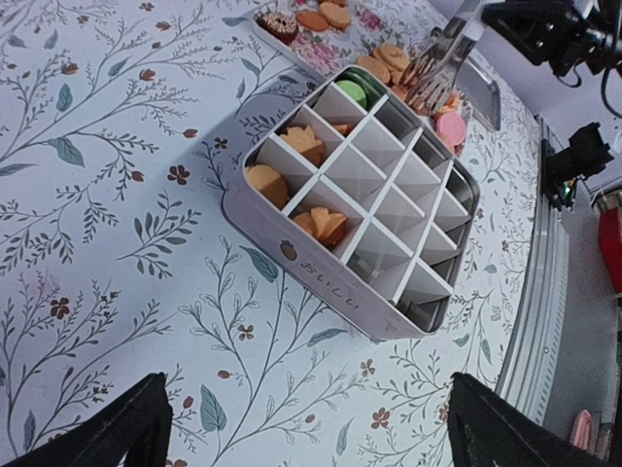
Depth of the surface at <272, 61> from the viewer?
The depth is 31.3 centimetres.

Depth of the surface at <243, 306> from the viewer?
The depth is 22.2 centimetres.

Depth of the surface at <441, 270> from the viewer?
The depth is 26.8 centimetres.

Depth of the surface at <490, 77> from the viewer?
The depth is 56.8 centimetres.

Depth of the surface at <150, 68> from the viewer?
The depth is 24.9 centimetres.

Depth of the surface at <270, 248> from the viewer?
The depth is 23.5 centimetres.

